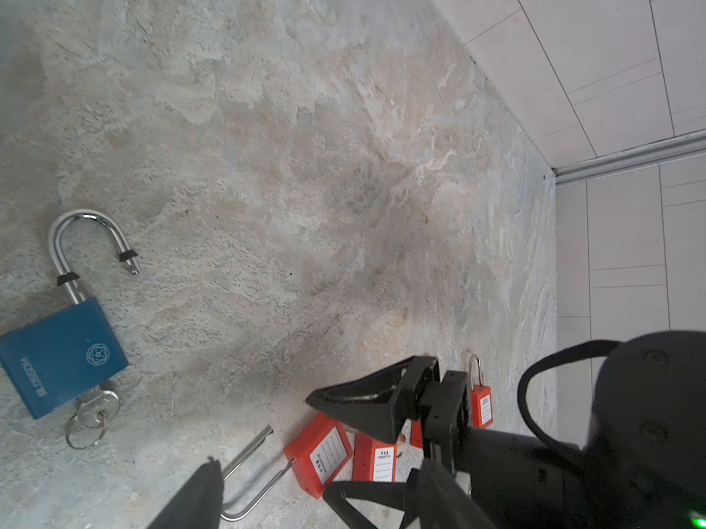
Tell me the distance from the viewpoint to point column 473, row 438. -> Roughly 19.9 cm.
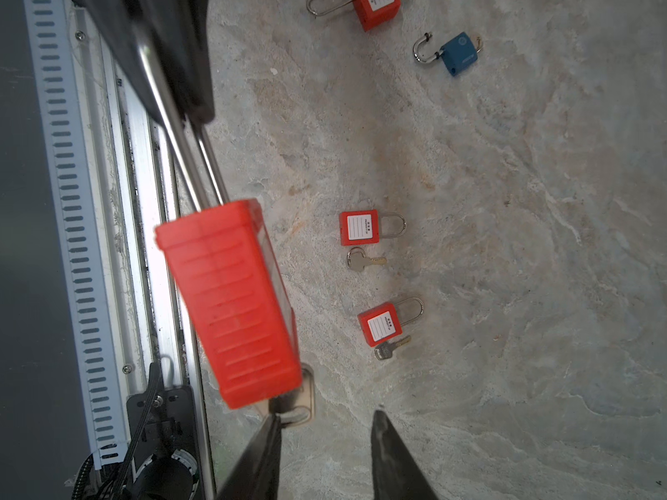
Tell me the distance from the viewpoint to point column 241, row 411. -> Roughly 33.9 cm.
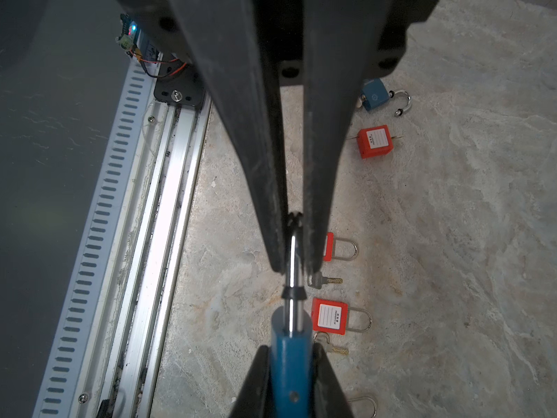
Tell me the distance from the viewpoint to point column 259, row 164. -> Roughly 6.3 cm.
